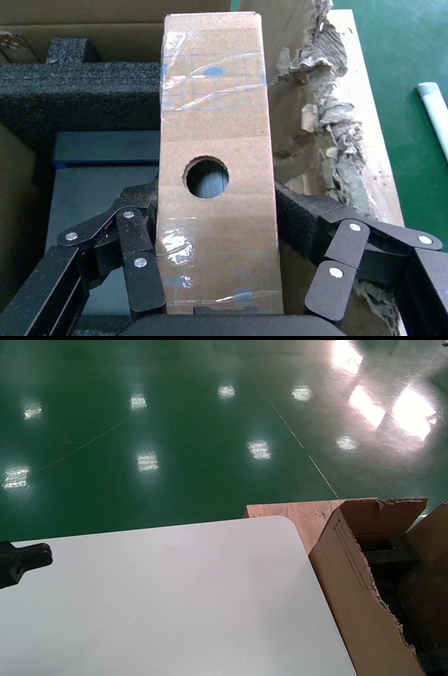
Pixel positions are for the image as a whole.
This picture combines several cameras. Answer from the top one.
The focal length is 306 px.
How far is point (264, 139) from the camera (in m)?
0.130
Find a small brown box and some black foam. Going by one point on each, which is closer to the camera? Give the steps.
Small brown box: pixel (215, 127), depth: about 13.1 cm
Black foam: pixel (89, 98), depth: about 33.3 cm
Comparison: 13.1 < 33.3
Closer to the camera: small brown box
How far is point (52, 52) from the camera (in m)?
0.350
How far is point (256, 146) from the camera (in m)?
0.129
